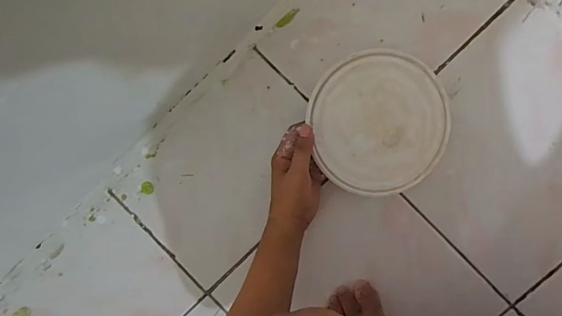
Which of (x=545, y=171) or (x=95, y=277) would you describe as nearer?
(x=545, y=171)

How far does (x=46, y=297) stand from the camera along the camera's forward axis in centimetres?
64.1

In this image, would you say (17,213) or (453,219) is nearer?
(17,213)

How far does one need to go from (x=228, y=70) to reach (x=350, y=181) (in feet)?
0.74

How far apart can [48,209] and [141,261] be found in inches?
5.95

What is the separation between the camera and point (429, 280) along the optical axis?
0.53 m

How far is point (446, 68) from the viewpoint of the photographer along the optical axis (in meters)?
0.51

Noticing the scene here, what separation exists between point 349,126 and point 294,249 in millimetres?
166

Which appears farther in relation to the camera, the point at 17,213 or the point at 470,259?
the point at 470,259

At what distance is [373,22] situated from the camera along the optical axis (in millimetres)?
519

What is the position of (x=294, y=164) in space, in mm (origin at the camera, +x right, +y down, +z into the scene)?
(16, 8, 466)

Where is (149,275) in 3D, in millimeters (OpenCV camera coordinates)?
(-201, 179, 590)

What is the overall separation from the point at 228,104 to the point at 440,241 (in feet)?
1.14

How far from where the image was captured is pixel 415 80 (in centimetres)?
48.2

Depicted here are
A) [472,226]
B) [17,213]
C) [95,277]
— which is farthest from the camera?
[95,277]

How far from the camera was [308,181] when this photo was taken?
472mm

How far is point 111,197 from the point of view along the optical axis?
581 mm

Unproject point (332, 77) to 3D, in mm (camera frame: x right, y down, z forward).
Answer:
(63, -99, 475)

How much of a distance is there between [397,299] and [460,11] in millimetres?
391

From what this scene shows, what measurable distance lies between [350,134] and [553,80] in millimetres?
272

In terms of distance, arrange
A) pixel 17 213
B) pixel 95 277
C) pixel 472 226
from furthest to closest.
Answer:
pixel 95 277 > pixel 472 226 > pixel 17 213

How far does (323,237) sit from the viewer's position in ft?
1.79

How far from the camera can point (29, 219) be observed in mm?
515
